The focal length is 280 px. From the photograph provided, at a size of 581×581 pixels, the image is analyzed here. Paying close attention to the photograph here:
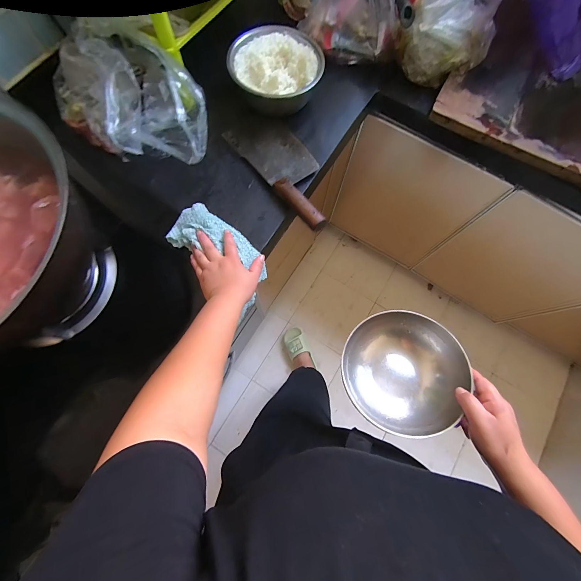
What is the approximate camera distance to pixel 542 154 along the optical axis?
1.831 ft

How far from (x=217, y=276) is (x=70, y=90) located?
1.630 feet

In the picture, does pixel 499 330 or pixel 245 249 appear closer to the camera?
pixel 245 249

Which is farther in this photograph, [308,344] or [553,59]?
[308,344]

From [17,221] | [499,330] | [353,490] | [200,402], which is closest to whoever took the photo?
[353,490]

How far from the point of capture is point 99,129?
0.504 metres

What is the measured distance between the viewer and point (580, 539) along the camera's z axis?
0.945 feet

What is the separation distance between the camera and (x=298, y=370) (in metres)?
0.986

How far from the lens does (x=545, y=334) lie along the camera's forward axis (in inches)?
46.18

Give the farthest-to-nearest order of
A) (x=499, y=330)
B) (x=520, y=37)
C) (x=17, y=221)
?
(x=499, y=330) → (x=520, y=37) → (x=17, y=221)

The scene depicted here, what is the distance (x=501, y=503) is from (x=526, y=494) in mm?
134

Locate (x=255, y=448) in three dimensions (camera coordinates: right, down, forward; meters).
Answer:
(-0.059, 0.268, 0.467)

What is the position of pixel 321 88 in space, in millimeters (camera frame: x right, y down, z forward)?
(78, -504, 687)

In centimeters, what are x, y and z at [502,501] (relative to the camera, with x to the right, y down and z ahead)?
(17.6, 17.5, 22.9)

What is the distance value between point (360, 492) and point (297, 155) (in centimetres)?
55.0

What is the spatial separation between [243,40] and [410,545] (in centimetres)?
77.6

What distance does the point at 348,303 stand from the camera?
4.336 ft

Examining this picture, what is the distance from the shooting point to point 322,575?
156 mm

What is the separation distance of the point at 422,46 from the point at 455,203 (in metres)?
0.732

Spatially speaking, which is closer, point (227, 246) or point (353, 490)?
point (353, 490)

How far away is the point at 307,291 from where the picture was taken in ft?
4.365

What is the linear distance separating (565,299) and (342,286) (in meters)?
0.805

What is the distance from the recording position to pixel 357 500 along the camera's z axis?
0.200 meters
